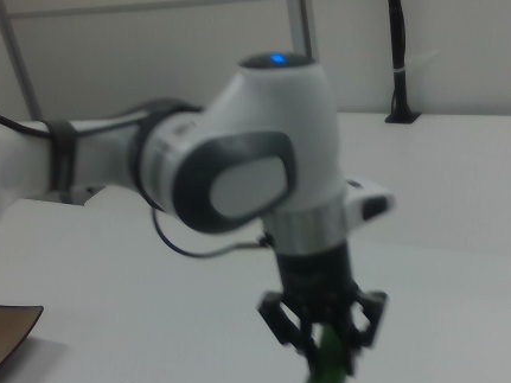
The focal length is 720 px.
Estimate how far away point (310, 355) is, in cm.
78.2
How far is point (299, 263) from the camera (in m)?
0.686
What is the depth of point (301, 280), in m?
0.696
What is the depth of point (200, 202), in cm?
58.1
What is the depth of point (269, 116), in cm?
59.7
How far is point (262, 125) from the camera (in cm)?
59.6
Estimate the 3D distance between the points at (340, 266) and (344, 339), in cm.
9.2
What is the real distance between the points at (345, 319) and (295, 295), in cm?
6.5
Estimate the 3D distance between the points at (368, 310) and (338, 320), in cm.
3.2
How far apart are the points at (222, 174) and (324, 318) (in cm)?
23.4
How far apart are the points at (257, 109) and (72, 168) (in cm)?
17.5
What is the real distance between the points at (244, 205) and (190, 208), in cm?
4.5
